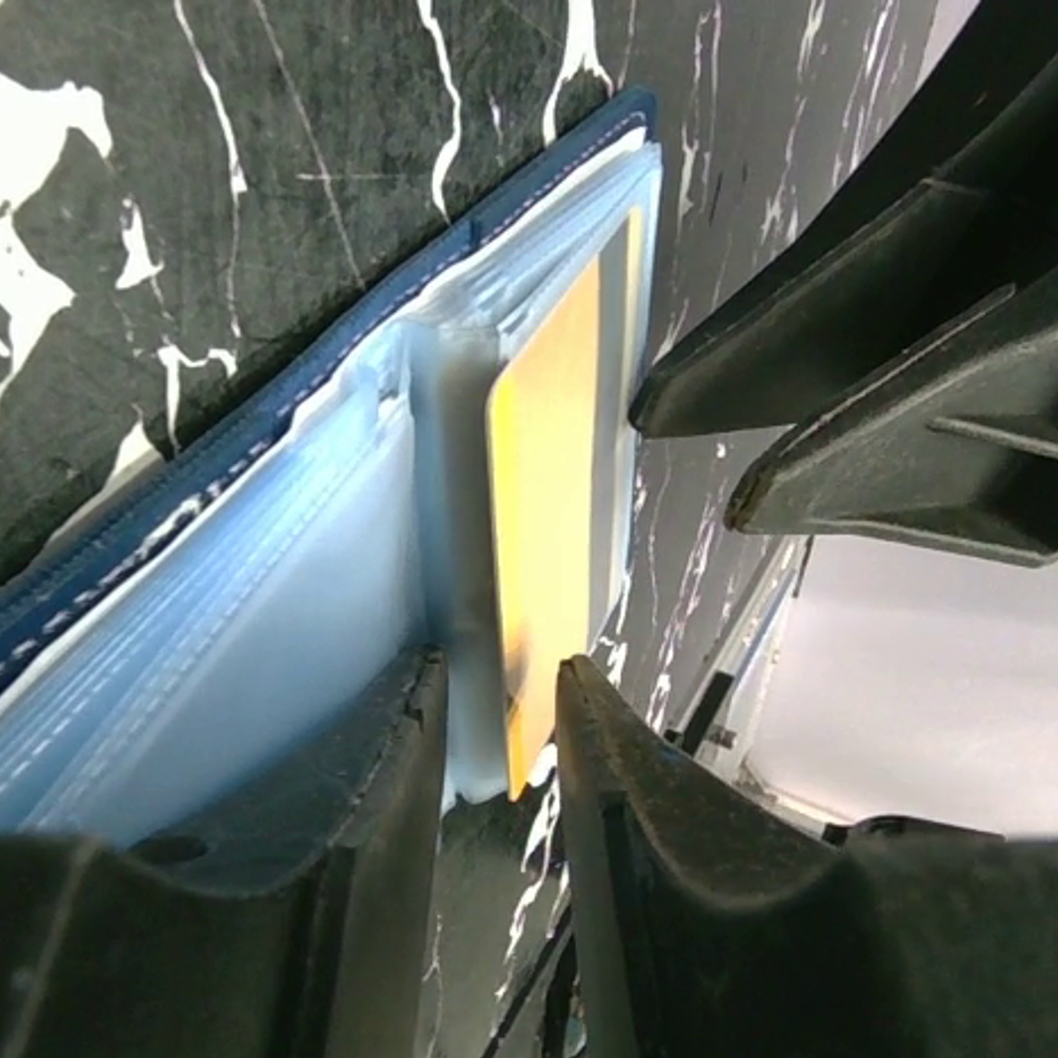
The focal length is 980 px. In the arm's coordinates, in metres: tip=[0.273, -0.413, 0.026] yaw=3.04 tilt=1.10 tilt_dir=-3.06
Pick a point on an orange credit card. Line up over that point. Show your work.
Orange credit card: at (547, 522)
Spot straight below the gripper: (494, 669)
Gap right in the image ≈ 0.015 m
Gap up in the image ≈ 0.018 m
Image right, in the arm's axes = (cos(yaw), sin(yaw)) = (cos(3.04), sin(3.04)) = (-0.995, 0.101)
Image up, in the arm's axes = (-sin(yaw), cos(yaw)) = (-0.101, -0.995)
Move = gap right · image right + gap up · image up = 0.015 · (-0.995, 0.101) + 0.018 · (-0.101, -0.995) = (-0.017, -0.016) m
Target = tip + move = (0.273, -0.413) + (-0.017, -0.016) = (0.256, -0.429) m
Length of the move = √((-0.017)² + (-0.016)²) = 0.023 m
Lined up to begin with (within 0.02 m)? 0.023 ≥ 0.02, so no
